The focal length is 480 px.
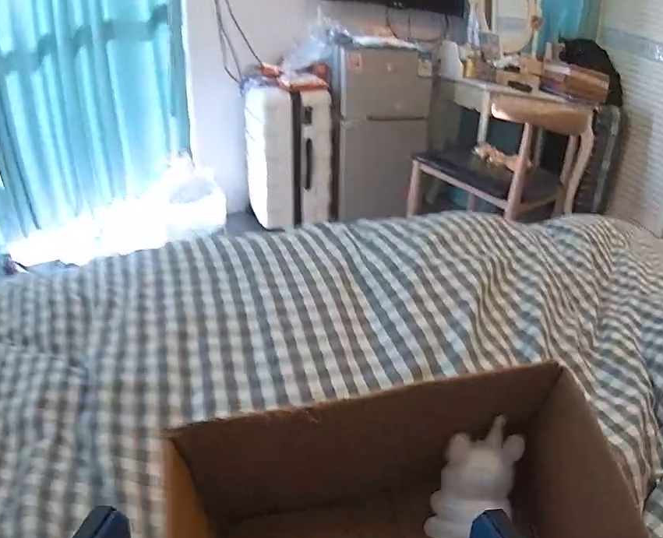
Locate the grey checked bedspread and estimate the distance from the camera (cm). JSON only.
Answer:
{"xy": [5, 412], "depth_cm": 32.5}

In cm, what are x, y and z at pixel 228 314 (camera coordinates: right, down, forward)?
(-9.5, 4.0, 43.4)

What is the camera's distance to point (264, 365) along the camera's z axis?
383 millimetres

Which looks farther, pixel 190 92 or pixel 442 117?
pixel 442 117

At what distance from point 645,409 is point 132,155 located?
2.212 meters

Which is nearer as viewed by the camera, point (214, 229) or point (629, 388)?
point (629, 388)

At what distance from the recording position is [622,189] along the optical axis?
2.412 meters

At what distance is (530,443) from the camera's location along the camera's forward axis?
0.271 metres

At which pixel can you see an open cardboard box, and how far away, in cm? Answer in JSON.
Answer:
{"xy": [613, 474], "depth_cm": 19.3}

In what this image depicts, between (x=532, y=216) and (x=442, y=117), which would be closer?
(x=532, y=216)

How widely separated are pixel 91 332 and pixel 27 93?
1.913 meters

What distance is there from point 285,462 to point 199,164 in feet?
6.869

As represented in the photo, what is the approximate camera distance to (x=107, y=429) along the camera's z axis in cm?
30.9

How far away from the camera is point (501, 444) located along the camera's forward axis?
258 mm

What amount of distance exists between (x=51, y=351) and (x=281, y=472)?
0.955ft

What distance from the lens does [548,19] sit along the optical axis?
221.3 centimetres

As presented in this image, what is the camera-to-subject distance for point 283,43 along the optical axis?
1970mm

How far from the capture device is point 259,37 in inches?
76.10

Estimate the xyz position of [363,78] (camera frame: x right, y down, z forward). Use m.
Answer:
(0.132, -0.766, 1.798)
